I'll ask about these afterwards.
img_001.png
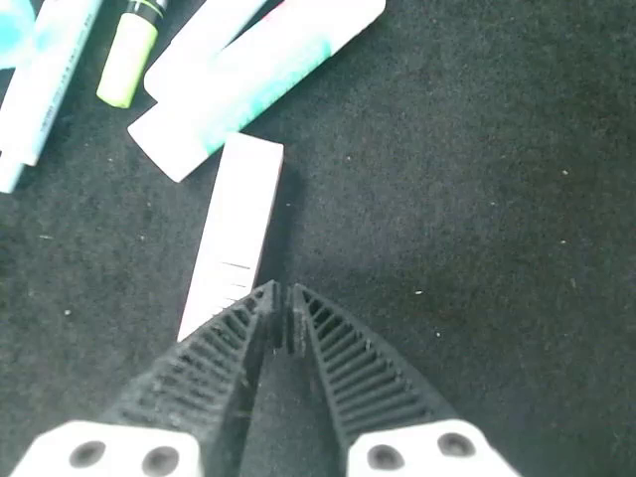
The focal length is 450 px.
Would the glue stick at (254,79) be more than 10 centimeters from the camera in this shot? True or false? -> true
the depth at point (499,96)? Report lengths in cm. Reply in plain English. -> Roughly 14.0 centimeters from the viewpoint.
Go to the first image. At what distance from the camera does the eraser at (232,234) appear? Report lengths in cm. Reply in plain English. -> About 12.4 centimeters from the camera.
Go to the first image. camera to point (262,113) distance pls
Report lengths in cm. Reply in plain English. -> Approximately 13.8 centimeters.
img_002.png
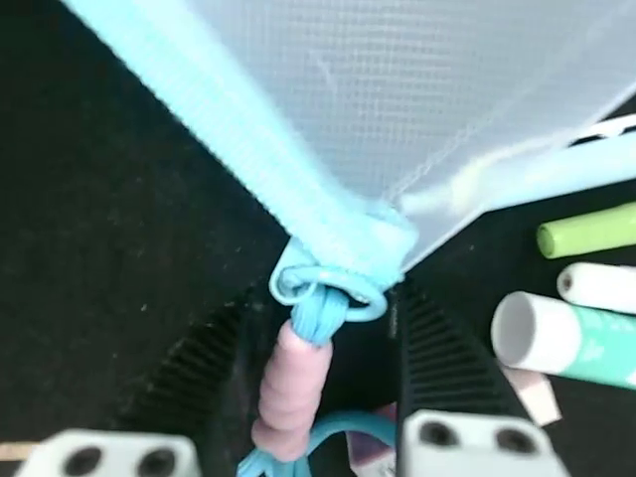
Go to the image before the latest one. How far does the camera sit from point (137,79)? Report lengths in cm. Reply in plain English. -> It's about 13.7 centimeters away.
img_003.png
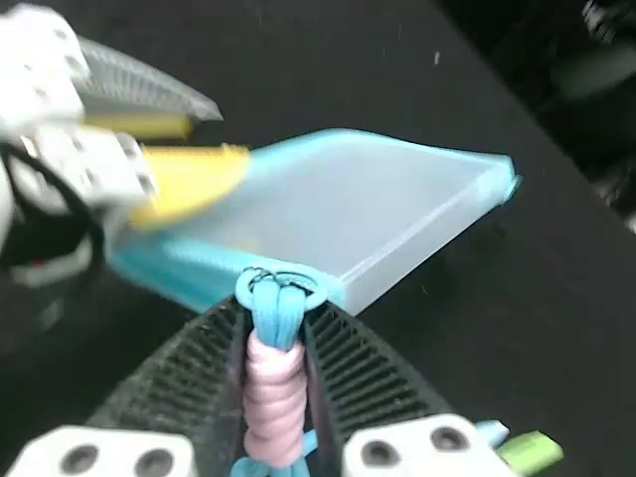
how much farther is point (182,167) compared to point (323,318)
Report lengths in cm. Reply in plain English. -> About 4.9 centimeters.
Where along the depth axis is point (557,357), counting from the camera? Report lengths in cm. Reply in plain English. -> Somewhere near 31.7 centimeters.
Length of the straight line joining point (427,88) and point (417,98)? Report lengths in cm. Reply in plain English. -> Straight line: 1.8 centimeters.
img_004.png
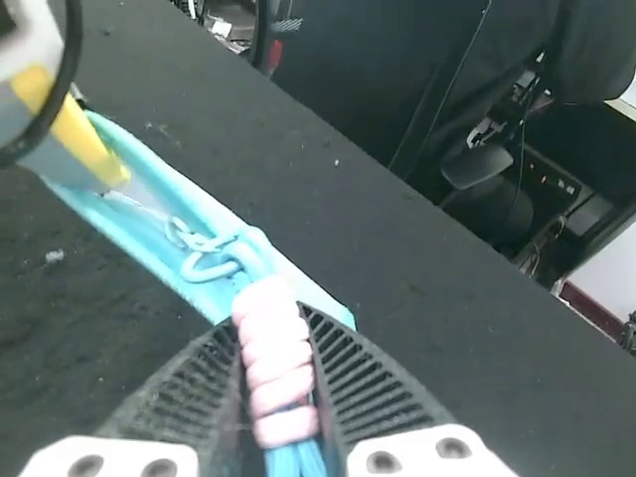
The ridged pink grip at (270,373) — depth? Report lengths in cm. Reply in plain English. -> Roughly 10.9 centimeters.
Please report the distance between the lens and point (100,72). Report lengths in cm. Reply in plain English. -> Its depth is about 42.5 centimeters.
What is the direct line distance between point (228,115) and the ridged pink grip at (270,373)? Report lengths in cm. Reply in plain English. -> Around 37.8 centimeters.
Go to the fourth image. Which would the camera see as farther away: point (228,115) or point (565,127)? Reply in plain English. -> I'd go with point (565,127).
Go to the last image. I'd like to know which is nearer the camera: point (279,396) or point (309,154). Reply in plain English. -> I'd say point (279,396).
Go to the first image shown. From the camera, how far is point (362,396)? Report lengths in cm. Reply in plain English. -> Roughly 8.8 centimeters.
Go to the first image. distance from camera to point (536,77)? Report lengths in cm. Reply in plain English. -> Depth: 14.0 centimeters.
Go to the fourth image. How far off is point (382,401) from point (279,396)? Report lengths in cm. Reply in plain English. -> Just about 2.9 centimeters.
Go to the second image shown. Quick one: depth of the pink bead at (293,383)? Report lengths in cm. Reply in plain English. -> 10.9 centimeters or so.
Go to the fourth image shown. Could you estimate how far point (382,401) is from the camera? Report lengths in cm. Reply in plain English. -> Roughly 8.9 centimeters from the viewpoint.
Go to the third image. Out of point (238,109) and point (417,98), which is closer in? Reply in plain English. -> Point (238,109) is in front.
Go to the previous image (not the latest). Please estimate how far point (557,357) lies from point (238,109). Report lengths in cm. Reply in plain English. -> 28.6 centimeters
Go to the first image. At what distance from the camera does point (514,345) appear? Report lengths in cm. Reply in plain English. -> Close to 13.7 centimeters.
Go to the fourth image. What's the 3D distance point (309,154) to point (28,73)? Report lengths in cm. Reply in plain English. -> About 34.0 centimeters, straight-line.
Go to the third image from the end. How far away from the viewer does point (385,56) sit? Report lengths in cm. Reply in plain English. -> I'd say 10.5 centimeters.
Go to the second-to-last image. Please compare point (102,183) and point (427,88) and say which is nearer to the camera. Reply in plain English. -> Point (102,183), it seems.
